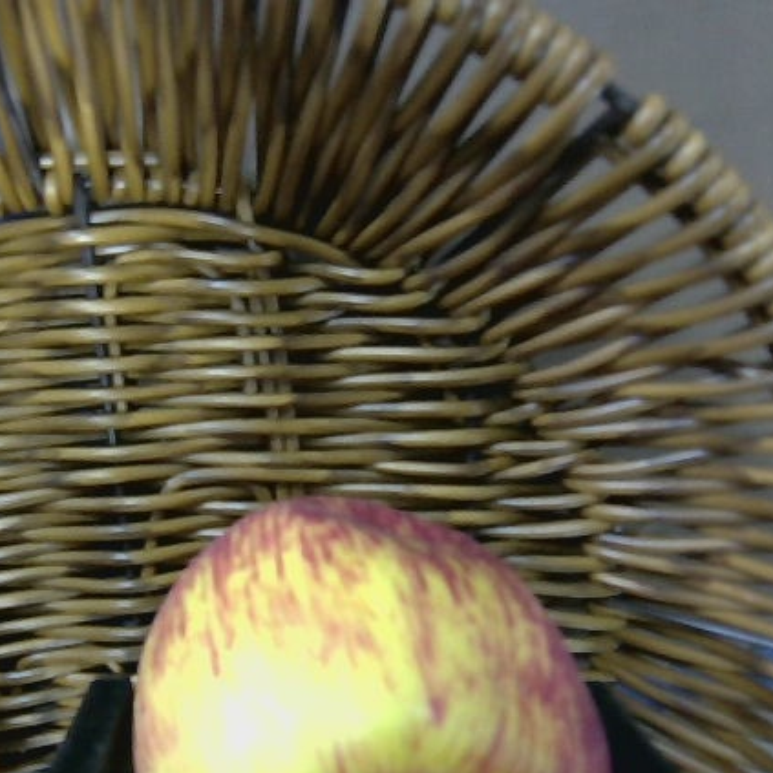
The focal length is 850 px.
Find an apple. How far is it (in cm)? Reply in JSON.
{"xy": [362, 702], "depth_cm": 10.2}
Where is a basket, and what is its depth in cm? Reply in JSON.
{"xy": [50, 287], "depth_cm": 16.4}
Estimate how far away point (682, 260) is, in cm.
13.1
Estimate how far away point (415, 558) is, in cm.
11.6
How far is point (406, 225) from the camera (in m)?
0.157
